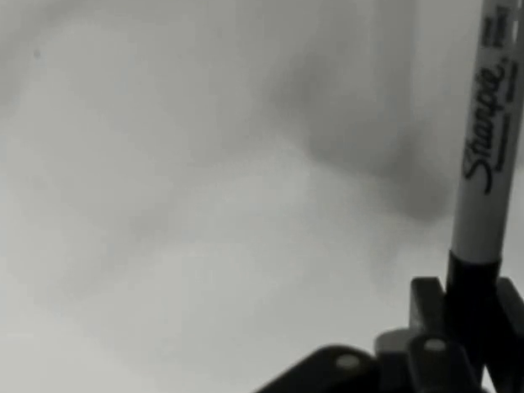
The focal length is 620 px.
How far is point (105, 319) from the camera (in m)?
0.245
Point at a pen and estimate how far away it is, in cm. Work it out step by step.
Location: (494, 114)
Edge pixels: (471, 103), (522, 111)
Apparent span = √((522 - 471)² + (111 - 103)²) = 52 px
Physical span ≈ 1.1 cm
Distance = focal length · physical span / apparent span = 620 · 1.1 / 52 = 13.1 cm
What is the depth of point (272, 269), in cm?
23.1
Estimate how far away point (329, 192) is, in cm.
21.3
